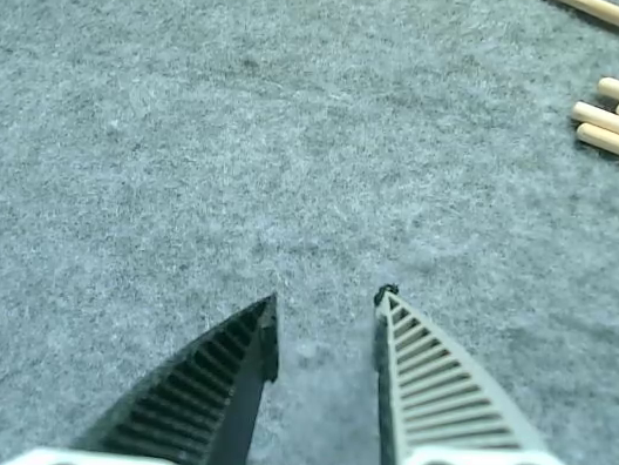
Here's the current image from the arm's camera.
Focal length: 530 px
Prompt: Compute the norm of the vector from the surface at (591, 201) to the surface at (299, 390). (Unit: cm) No need to be exact. Reply in plain English.
Response: Around 11 cm, point to point.

Prompt: Nearer to camera: the surface at (127, 277), or the surface at (299, 390)? Reply in plain English.
Response: The surface at (299, 390) is closer.

Prompt: What is the distance between the camera and the surface at (291, 58) (cm)? No need to be exact. Reply in plain English.
Response: About 21 cm.

Prompt: Give me the depth of the surface at (24, 268). (Unit: cm) No need to be exact. Reply in plain English.
Response: Depth: 19 cm.

Prompt: Give the depth of the surface at (415, 142) relative to the camera. (Unit: cm) No need to be exact. Reply in plain English.
Response: Looks like 19 cm.

Prompt: Is the surface at (591, 201) nearer than 9.4 cm to the camera or not? Reply YES or NO.
Response: NO

